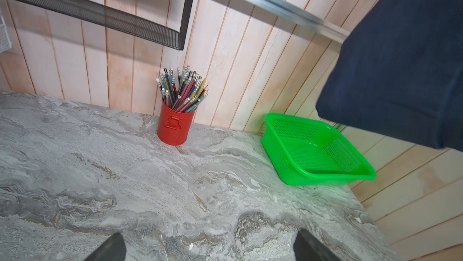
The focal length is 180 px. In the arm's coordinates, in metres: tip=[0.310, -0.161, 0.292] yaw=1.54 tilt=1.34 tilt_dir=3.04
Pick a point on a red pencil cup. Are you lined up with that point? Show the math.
Red pencil cup: at (175, 125)
Where the gripper would land if lowered vertically: below the picture
Error right in the picture ≈ -0.025 m
Error up in the picture ≈ 0.343 m
Picture right, in the arm's axes = (cos(yaw), sin(yaw)) = (cos(1.54), sin(1.54)) = (0.031, 1.000)
Picture up, in the arm's axes = (-sin(yaw), cos(yaw)) = (-1.000, 0.031)
Move = error right × picture right + error up × picture up = -0.025 × (0.031, 1.000) + 0.343 × (-1.000, 0.031) = (-0.344, -0.014) m
New position = tip + move = (0.310, -0.161) + (-0.344, -0.014) = (-0.034, -0.175) m
Length of the move = √((-0.344)² + (-0.014)²) = 0.344 m
Lined up (within 0.02 m)? 0.344 ≥ 0.02, so no
